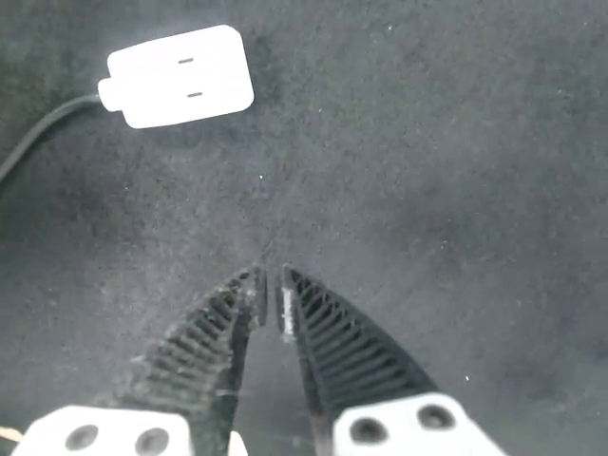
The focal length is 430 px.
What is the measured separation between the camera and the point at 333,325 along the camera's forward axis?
0.340ft

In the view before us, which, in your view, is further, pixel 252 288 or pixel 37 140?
pixel 37 140

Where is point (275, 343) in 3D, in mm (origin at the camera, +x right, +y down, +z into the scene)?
(-11, 61, 215)

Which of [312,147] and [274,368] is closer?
[312,147]

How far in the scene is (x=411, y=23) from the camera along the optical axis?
0.584ft

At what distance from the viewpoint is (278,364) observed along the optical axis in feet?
0.71

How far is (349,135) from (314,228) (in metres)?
0.04

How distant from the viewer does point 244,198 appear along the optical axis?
0.19 metres

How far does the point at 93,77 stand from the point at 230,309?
0.12m

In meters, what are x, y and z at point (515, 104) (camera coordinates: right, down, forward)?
(0.095, -0.052, 0.190)

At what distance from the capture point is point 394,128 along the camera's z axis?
0.19 meters

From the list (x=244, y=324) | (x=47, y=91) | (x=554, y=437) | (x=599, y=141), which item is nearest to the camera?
(x=244, y=324)

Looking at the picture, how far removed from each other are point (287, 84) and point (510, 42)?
0.10 metres

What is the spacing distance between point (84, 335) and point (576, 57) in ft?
0.84

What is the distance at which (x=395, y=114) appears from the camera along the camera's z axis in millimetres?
187

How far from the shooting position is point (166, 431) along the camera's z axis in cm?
7.4

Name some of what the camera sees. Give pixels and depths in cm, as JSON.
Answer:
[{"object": "loose socket", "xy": [179, 77], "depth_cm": 16.0}]

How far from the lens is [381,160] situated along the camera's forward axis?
192mm
